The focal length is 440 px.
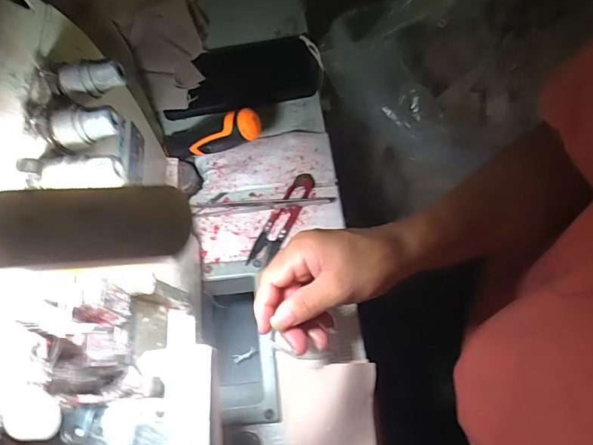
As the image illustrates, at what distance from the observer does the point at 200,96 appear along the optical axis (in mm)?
463

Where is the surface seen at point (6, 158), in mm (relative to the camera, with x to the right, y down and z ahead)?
(-138, -31, 202)

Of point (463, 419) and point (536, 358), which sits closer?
point (536, 358)

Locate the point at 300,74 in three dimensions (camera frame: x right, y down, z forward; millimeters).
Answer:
(4, -170, 499)

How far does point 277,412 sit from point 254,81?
33.8 centimetres

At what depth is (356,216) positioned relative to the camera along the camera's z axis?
614 mm

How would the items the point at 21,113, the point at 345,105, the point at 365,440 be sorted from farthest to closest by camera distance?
the point at 345,105 → the point at 365,440 → the point at 21,113

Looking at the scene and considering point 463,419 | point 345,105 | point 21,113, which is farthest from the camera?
point 345,105

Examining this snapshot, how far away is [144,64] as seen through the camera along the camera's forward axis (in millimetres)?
461

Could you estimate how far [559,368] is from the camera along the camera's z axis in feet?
1.034

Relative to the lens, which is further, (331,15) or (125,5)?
(331,15)

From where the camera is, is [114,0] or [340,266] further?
[114,0]

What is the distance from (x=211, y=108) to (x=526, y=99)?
32.8 centimetres

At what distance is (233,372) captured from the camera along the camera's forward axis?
0.424 m

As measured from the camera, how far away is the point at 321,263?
0.951 ft

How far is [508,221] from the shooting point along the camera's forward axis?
34.1 cm

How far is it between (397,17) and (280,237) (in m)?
0.312

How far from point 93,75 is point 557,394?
0.368 meters

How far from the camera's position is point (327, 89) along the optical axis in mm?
512

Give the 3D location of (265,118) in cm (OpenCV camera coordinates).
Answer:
(-3.4, -11.3, 47.1)

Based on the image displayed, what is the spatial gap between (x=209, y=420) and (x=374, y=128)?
0.422 metres

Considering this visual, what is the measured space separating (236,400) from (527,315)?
23.9 cm

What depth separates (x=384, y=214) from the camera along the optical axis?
24.48 inches
